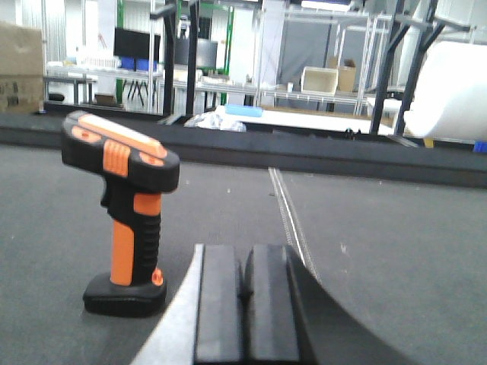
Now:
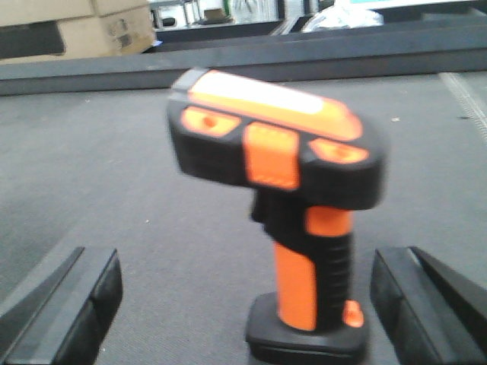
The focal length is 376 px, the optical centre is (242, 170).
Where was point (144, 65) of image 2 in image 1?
[28, 124]
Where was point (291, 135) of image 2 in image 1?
[126, 148]
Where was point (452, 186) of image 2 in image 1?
[249, 230]
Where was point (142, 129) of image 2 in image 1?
[16, 175]
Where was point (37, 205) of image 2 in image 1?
out of view
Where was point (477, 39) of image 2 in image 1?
[291, 148]
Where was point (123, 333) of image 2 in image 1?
out of view
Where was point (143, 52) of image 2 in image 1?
[28, 114]
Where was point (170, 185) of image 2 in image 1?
[38, 215]
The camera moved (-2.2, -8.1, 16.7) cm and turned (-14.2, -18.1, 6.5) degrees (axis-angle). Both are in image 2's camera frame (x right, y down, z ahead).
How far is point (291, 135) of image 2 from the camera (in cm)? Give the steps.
In image 1: (126, 148)
Lens distortion: small
Corrected for the turn = (126, 148) rotated by (14.2, 18.1, -6.5) degrees = (239, 61)
Disparity in y = 61 − 135 = -74 px
Pixels from centre = 61 − 170 = -109 px
Depth = (focal length × move down − pixels from centre × move ahead) ÷ disparity = (376 × (-8.1) − (-109) × 16.7) ÷ (-74) = (-3045.6 − (-1820.3)) ÷ (-74) = -1225.3 ÷ (-74) = 16.6 cm
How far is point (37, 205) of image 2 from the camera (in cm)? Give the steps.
In image 1: out of view, so can't triangulate
Estimated depth ≈ 50.1 cm
